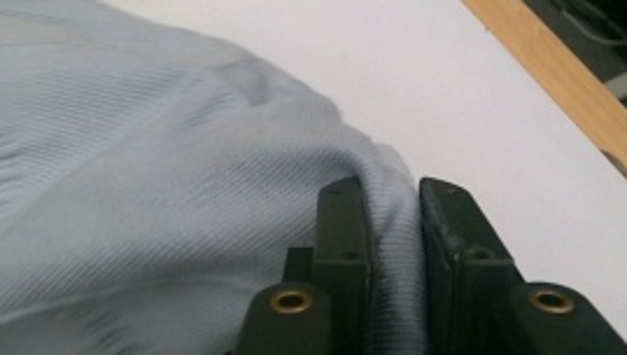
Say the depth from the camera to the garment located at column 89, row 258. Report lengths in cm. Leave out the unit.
12.7
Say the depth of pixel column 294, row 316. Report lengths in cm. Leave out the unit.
6.6
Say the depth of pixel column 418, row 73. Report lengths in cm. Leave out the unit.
37.0
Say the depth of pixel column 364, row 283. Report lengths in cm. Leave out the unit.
7.6
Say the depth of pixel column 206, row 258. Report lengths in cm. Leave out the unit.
13.1
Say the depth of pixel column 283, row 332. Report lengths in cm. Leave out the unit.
6.3
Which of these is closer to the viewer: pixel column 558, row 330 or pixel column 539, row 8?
pixel column 558, row 330
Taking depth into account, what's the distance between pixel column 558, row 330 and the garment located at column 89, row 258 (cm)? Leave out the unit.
10.8
